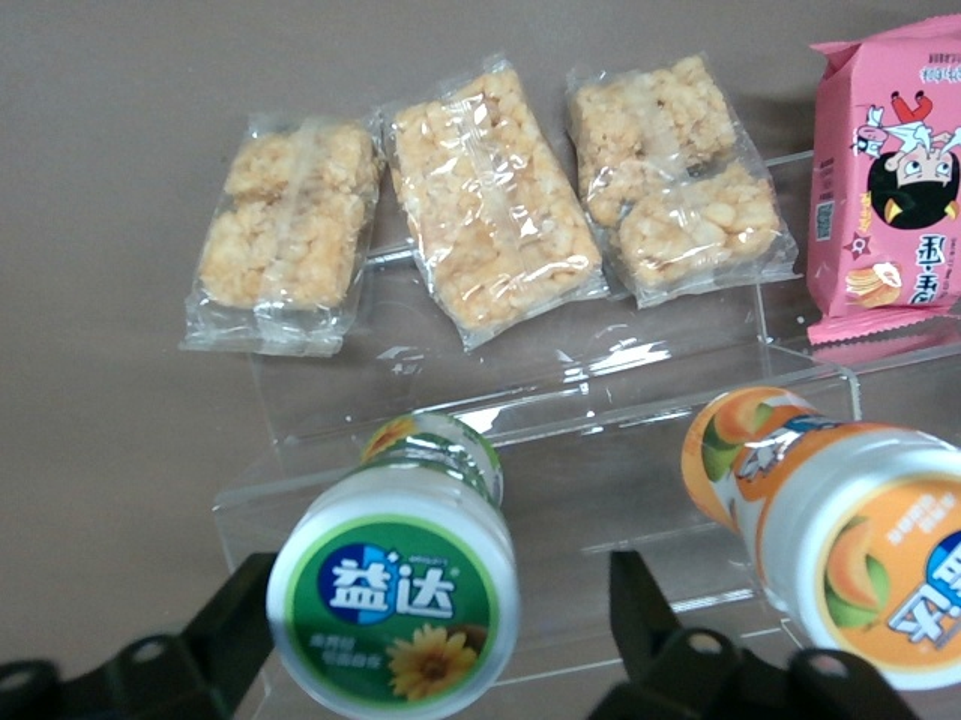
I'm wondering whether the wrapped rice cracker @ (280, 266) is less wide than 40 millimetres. No.
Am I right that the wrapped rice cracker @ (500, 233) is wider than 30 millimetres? Yes.
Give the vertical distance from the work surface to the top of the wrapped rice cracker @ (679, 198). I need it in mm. Approx. 58 millimetres.
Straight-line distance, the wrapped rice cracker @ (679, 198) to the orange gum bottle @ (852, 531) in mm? Approx. 150 millimetres.
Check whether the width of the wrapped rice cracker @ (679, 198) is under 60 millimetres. No.
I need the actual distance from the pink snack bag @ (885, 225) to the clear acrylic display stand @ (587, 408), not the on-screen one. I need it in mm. Approx. 144 millimetres.
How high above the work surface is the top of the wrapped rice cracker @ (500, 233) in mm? Approx. 55 millimetres.
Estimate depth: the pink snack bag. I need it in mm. Approx. 215 millimetres.
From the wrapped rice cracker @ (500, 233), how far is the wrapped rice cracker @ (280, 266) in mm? Approx. 90 millimetres.
